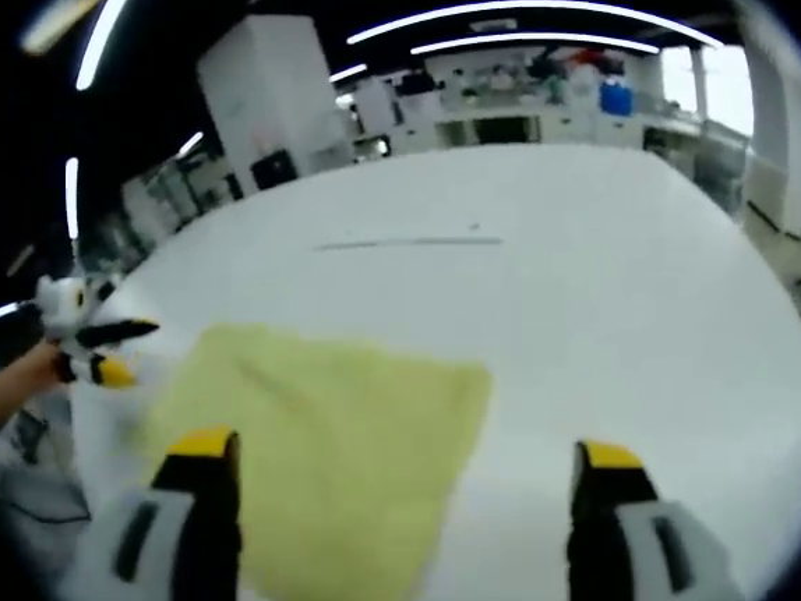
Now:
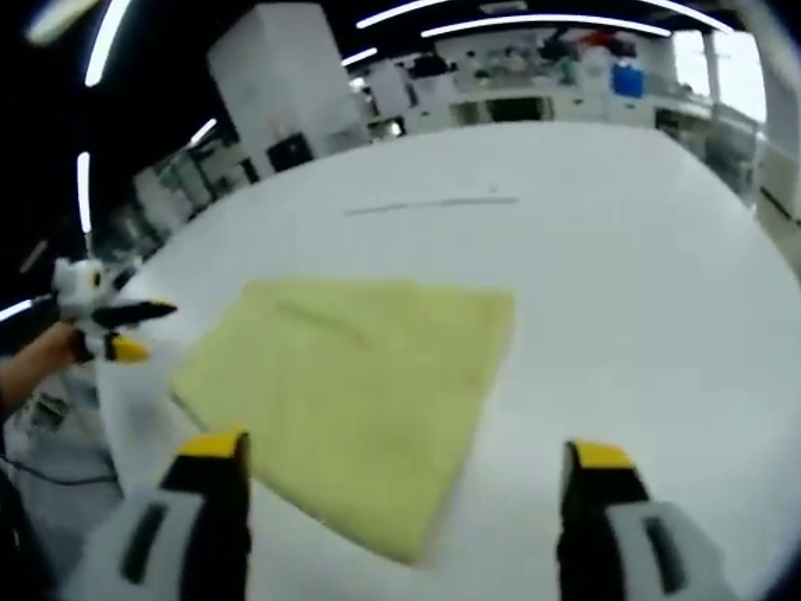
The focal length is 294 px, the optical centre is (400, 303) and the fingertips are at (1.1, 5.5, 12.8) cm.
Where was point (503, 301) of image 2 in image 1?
[478, 378]
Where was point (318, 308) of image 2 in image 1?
[280, 371]
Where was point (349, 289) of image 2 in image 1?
[312, 350]
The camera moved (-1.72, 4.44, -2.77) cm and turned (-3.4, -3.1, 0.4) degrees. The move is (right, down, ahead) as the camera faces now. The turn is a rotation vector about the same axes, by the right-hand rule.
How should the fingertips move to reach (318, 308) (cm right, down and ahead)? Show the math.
Same point in image 1: (280, 371)
Lens distortion: too large to triangulate
Depth ≈ 30.3 cm
Right of the camera = (x − centre x) × depth ÷ focal length = (318 − 400) × 30.3 ÷ 294 = -8.5 cm
Down from the camera = (y − centre y) × depth ÷ focal length = (308 − 303) × 30.3 ÷ 294 = 0.5 cm
Offset = (right, down, depth) − fingertips = (-8.5, 0.5, 30.3) − (1.1, 5.5, 12.8) = (-9.6, -5.0, 17.5) cm
Would closing now pinch that exact spot? no
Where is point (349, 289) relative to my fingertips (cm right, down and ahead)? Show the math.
Same point in image 1: (312, 350)
Lens distortion: small
Without the rotation = (312, 350) rotated by (3.4, 3.1, -0.4) degrees = (330, 332)
Shift in y = 332 − 289 = 43 px
Pixels from centre = 332 − 303 = 29 px
Depth = (focal length × move down − pixels from centre × move ahead) ÷ shift = (294 × 4.44 − 29 × (-2.77)) ÷ 43 = (1305.36 − (-80.33)) ÷ 43 = 1385.69 ÷ 43 = 32.2 cm
Right of the camera = (x − centre x) × depth ÷ focal length = (349 − 400) × 32.2 ÷ 294 = -5.6 cm
Down from the camera = (y − centre y) × depth ÷ focal length = (289 − 303) × 32.2 ÷ 294 = -1.5 cm
Offset = (right, down, depth) − fingertips = (-5.6, -1.5, 32.2) − (1.1, 5.5, 12.8) = (-6.7, -7.0, 19.4) cm
Would closing now pinch that exact spot? no
